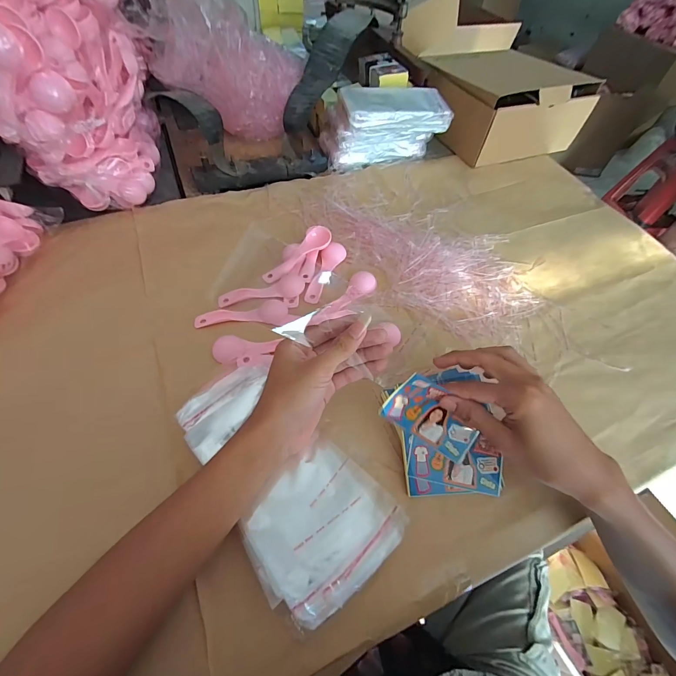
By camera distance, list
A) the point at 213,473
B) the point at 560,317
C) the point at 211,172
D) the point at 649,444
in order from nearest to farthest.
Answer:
1. the point at 213,473
2. the point at 649,444
3. the point at 560,317
4. the point at 211,172

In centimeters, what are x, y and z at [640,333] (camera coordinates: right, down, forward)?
(39.6, -0.5, 43.1)

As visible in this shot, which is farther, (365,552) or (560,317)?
(560,317)

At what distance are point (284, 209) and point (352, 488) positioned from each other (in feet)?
1.437

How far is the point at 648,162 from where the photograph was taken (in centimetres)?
165.8

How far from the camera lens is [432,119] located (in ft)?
1.900

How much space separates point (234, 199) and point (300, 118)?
0.190 meters

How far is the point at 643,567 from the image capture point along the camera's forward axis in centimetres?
27.7

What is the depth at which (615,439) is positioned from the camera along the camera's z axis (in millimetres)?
356

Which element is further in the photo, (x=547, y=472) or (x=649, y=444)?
(x=649, y=444)

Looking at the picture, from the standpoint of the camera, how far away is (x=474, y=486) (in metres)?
0.315

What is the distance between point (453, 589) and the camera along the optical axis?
0.281m

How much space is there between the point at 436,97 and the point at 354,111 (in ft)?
0.539

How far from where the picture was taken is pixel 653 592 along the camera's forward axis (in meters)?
0.282

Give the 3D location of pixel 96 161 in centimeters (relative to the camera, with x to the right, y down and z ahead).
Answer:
(-34.0, -24.9, 46.4)

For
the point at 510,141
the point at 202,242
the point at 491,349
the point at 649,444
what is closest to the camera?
the point at 491,349

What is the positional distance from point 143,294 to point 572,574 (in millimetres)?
1233

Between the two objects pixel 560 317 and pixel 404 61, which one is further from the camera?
pixel 404 61

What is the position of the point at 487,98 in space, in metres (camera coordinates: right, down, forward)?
(0.259, -0.413, 0.569)

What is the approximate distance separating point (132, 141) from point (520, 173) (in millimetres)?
684

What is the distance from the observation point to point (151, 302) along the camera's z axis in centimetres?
43.0

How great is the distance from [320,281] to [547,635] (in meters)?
0.639

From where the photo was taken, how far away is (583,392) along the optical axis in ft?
1.212
